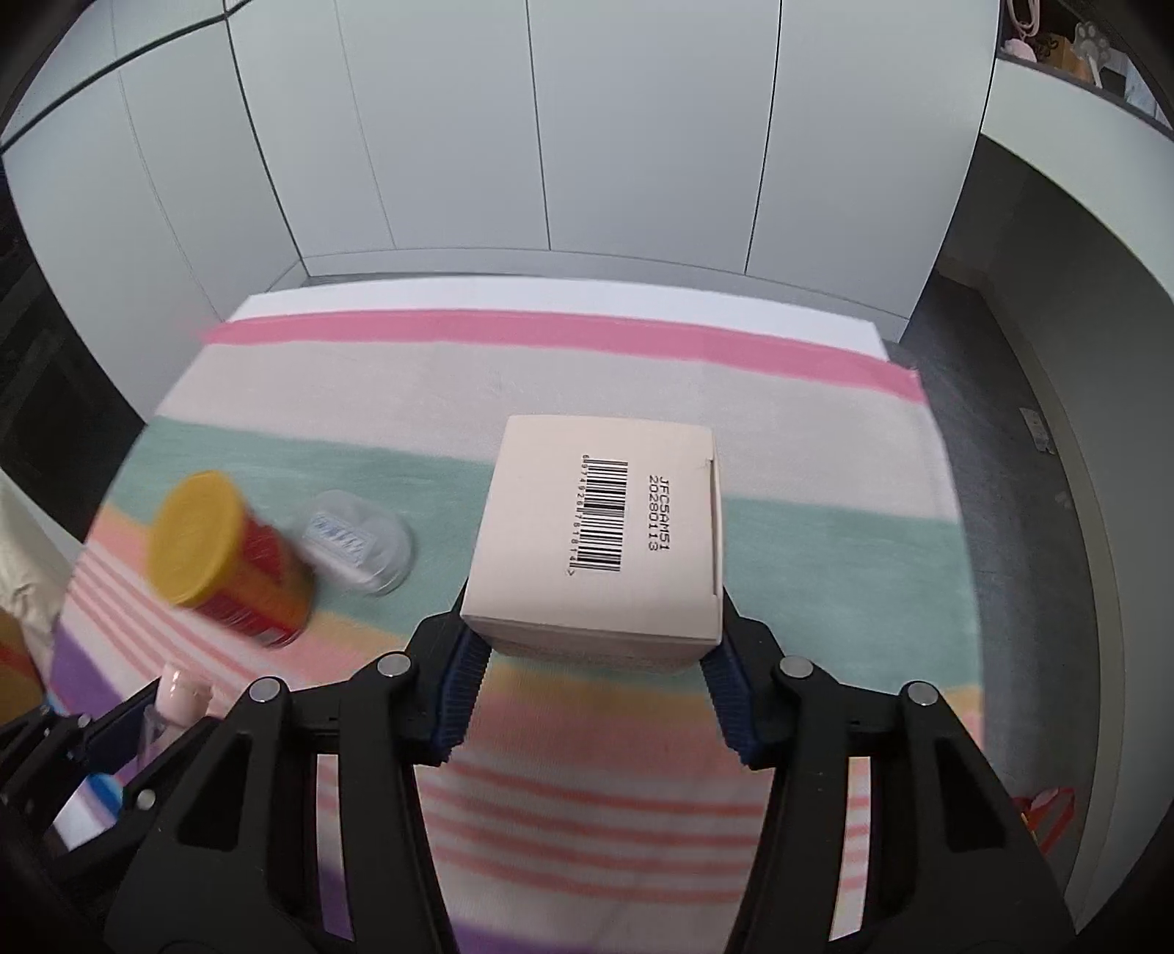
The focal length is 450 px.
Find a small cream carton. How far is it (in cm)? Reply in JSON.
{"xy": [596, 558], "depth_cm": 8.8}
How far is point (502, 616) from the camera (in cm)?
8.4
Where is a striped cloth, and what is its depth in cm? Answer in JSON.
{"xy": [593, 816], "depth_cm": 11.7}
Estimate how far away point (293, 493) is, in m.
0.20
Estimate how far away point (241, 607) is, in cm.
12.3
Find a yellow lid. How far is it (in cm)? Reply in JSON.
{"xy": [210, 505], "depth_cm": 12.1}
